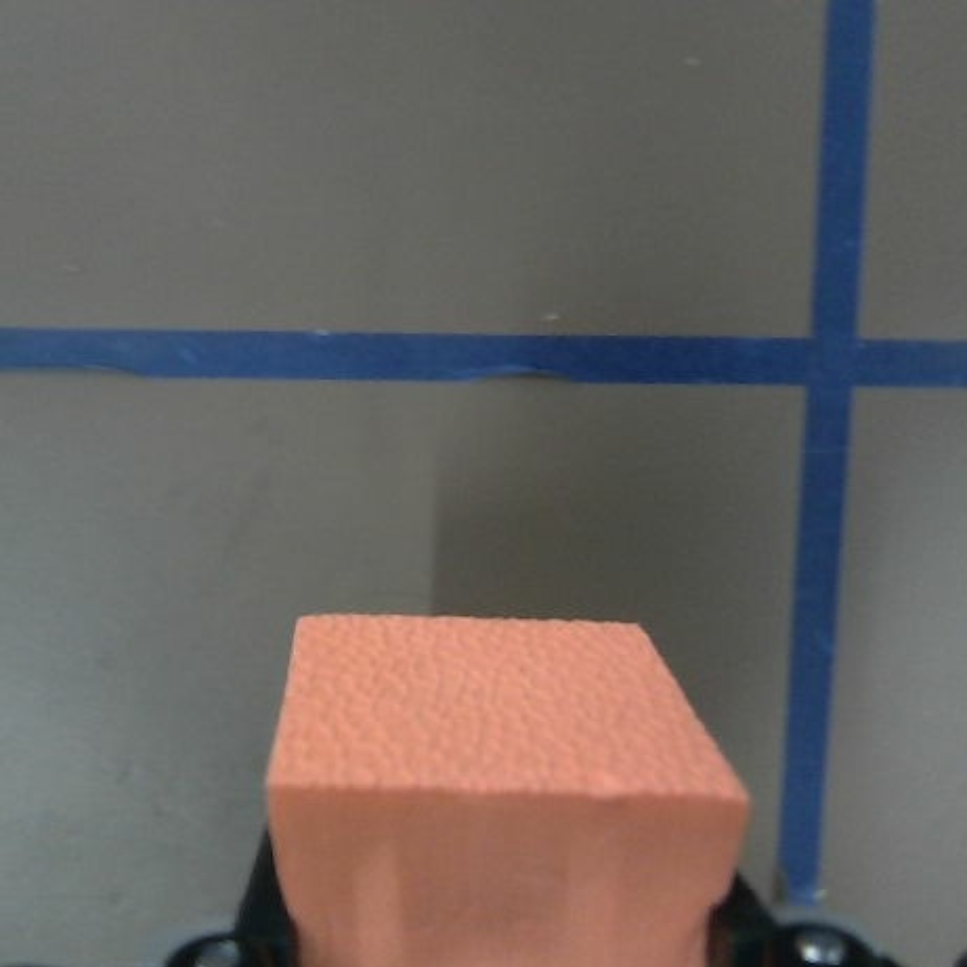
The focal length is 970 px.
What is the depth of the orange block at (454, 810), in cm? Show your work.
Physical span ≈ 5.8 cm
Opposite edges: (271, 810), (747, 810)
Span in the image = 747 - 271 = 476 px
Depth = focal length * physical span / span in the image = 970 * 5.8 / 476 = 11.8 cm
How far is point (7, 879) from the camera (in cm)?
22.3
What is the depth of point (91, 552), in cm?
21.0
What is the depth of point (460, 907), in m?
0.120
